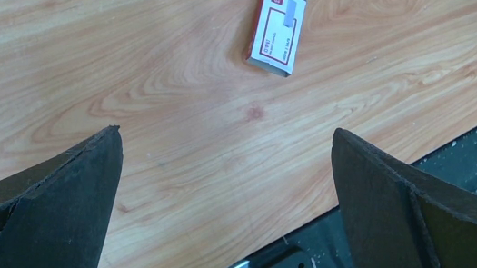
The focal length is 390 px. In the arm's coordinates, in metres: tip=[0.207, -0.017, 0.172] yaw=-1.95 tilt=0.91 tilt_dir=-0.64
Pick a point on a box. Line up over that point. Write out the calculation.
Box: at (272, 52)
Spot straight below the gripper: (159, 106)
Gap right in the picture ≈ 0.084 m
Gap up in the picture ≈ 0.044 m
Picture right, in the arm's axes = (cos(yaw), sin(yaw)) = (cos(-1.95), sin(-1.95)) = (-0.370, -0.929)
Picture up, in the arm's axes = (-sin(yaw), cos(yaw)) = (0.929, -0.370)
Move = gap right * picture right + gap up * picture up = 0.084 * (-0.370, -0.929) + 0.044 * (0.929, -0.370) = (0.010, -0.094) m
Target = tip + move = (0.207, -0.017) + (0.010, -0.094) = (0.217, -0.111) m
Length of the move = sqrt(0.010^2 + (-0.094)^2) = 0.095 m
Lined up to begin with (within 0.02 m)? 0.095 >= 0.02, so no
